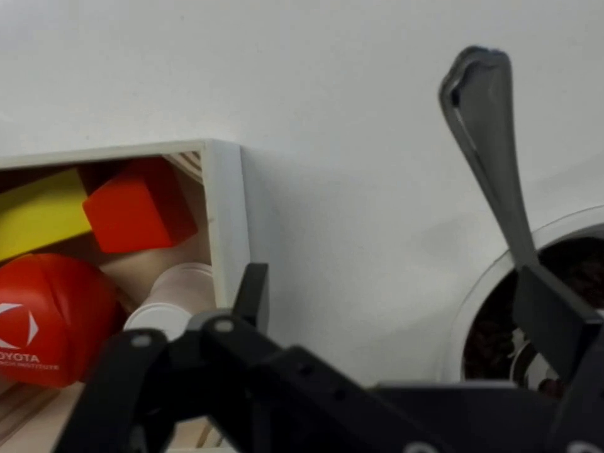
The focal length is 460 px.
- What's the depth of the spot at pixel (x=504, y=105) in this frame? Tell me briefly.
- 146 mm from the camera.
- Please tell me the depth of the spot at pixel (x=470, y=73) as seen from the camera. Tell me briefly.
- Depth: 137 mm.
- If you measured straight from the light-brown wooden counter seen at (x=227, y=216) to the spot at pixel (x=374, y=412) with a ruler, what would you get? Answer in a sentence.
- I don't see any light-brown wooden counter in this image.
